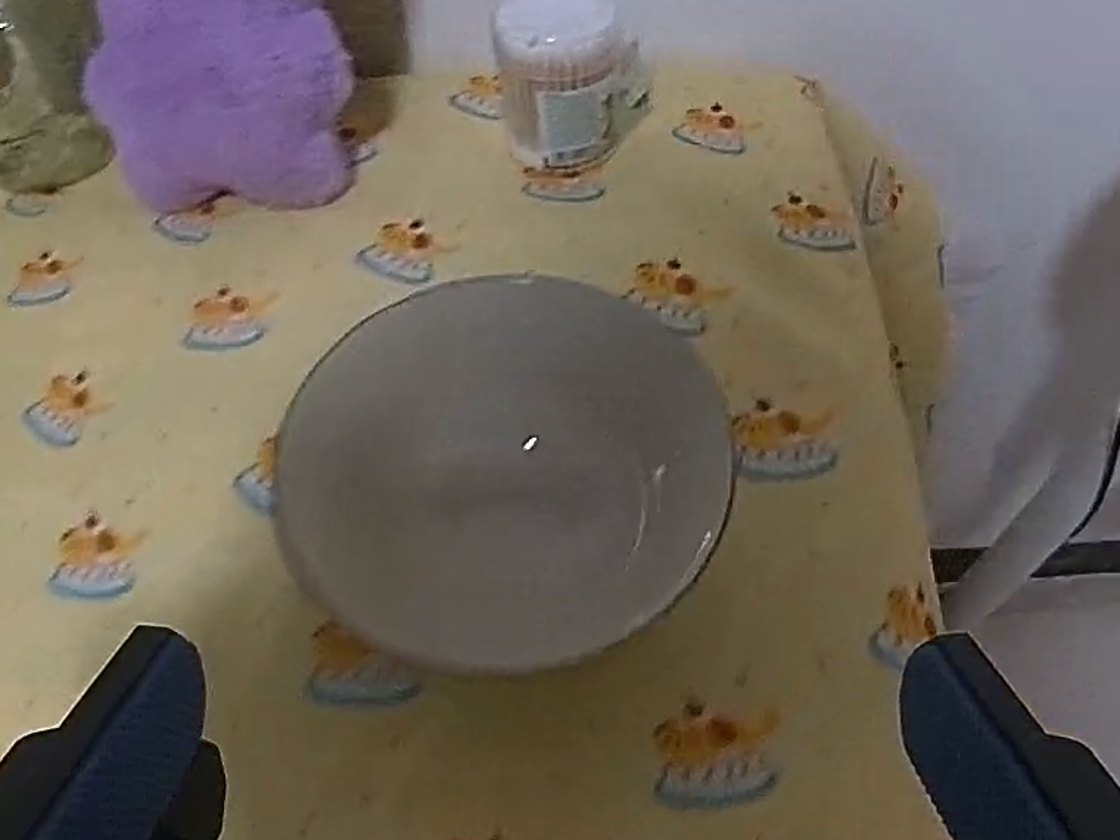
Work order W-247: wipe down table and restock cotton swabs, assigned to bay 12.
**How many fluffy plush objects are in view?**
One

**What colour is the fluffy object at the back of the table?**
The fluffy object is purple.

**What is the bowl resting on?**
A yellow patterned tablecloth

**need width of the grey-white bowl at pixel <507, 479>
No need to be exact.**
About 13 cm.

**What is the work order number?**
The work order number is W-247.

